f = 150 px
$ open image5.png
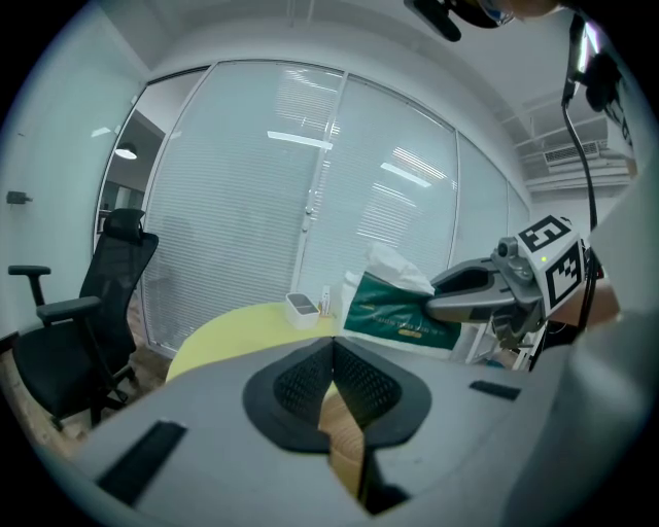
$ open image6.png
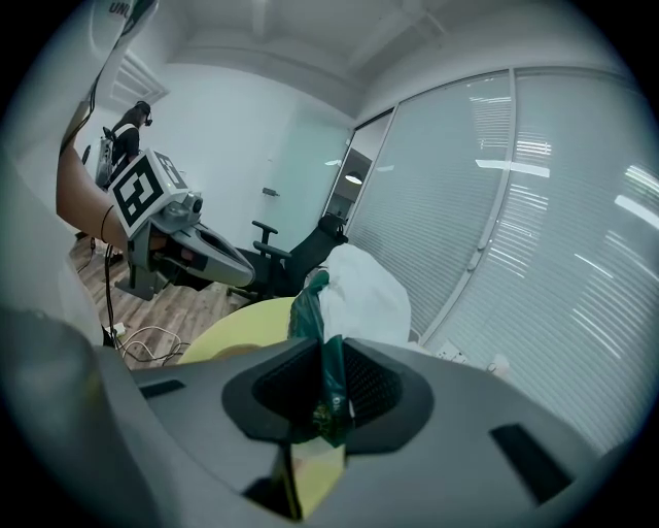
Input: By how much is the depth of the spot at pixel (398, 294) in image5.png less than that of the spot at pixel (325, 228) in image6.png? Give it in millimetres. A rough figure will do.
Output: 1101 mm
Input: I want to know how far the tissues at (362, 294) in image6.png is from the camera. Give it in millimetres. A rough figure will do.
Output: 118 mm
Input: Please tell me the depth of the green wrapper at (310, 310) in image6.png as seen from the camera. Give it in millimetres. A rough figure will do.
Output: 111 mm
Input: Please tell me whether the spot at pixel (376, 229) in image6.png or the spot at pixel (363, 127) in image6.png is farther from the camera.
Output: The spot at pixel (363, 127) in image6.png
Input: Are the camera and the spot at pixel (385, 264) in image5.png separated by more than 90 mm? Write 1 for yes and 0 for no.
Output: 1
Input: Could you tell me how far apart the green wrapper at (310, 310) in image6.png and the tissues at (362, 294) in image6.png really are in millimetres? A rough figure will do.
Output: 42 mm
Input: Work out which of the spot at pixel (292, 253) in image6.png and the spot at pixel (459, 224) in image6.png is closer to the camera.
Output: The spot at pixel (459, 224) in image6.png
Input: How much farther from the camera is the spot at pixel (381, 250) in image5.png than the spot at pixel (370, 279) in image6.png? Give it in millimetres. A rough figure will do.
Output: 49 mm
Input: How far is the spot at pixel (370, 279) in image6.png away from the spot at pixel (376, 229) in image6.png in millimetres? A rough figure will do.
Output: 1035 mm
